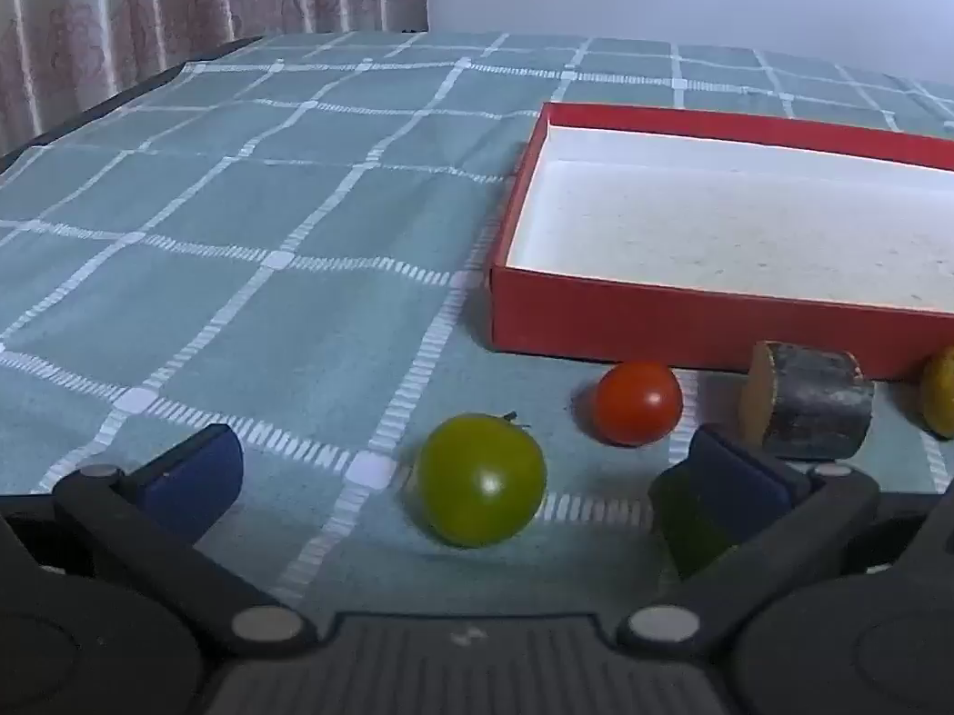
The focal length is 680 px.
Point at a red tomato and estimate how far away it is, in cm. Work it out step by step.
Location: (639, 398)
Opposite edges: (637, 362), (637, 445)
Size in pixels = 445 - 362 = 83 px
Physical size ≈ 2.5 cm
Distance = focal length * physical size / size in pixels = 680 * 2.5 / 83 = 20.5 cm
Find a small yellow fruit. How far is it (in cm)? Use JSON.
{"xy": [952, 382], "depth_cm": 17.7}
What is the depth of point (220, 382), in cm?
22.3
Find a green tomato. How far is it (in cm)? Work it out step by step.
Location: (477, 471)
Opposite edges: (421, 497), (543, 458)
Size in pixels = sqrt((543 - 421)^2 + (497 - 458)^2) = 128 px
Physical size ≈ 3.2 cm
Distance = focal length * physical size / size in pixels = 680 * 3.2 / 128 = 17.0 cm
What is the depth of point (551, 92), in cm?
49.9
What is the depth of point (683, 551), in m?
0.15
